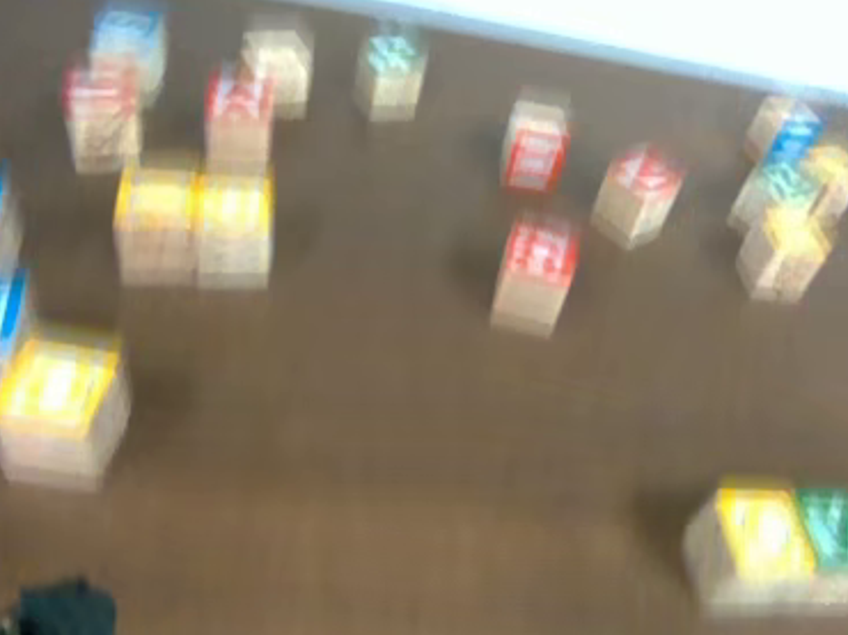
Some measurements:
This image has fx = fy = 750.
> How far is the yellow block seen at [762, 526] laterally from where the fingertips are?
Right 99 mm.
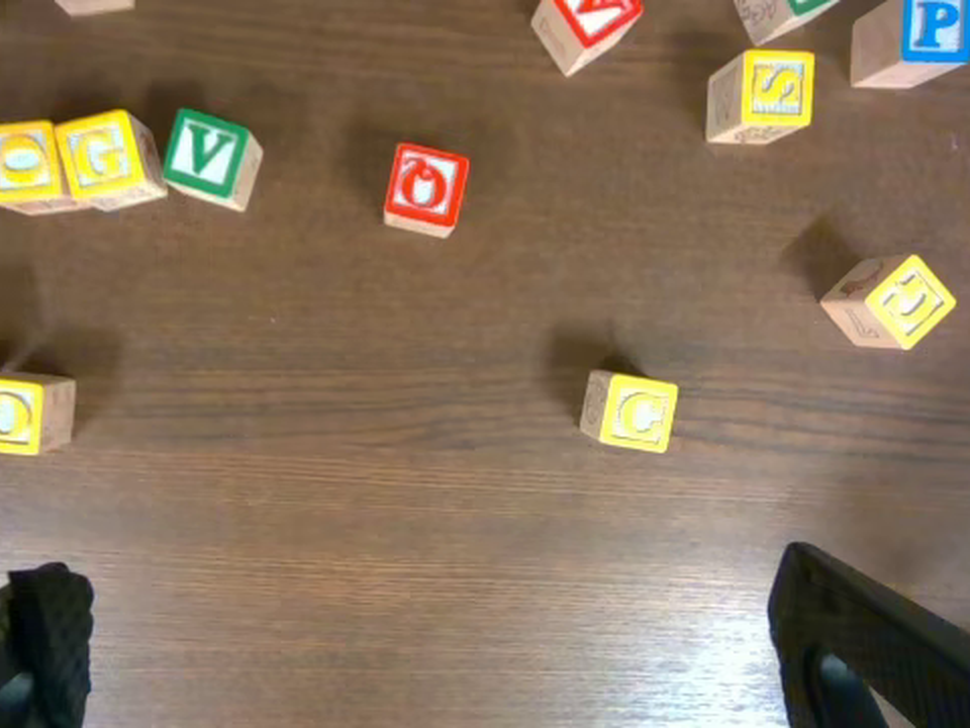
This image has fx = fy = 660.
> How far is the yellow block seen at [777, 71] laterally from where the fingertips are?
Right 161 mm.
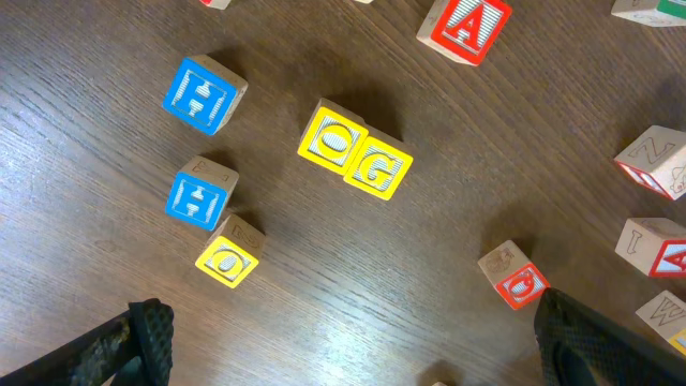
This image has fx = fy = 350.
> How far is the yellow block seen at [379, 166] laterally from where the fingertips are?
Right 22 mm.
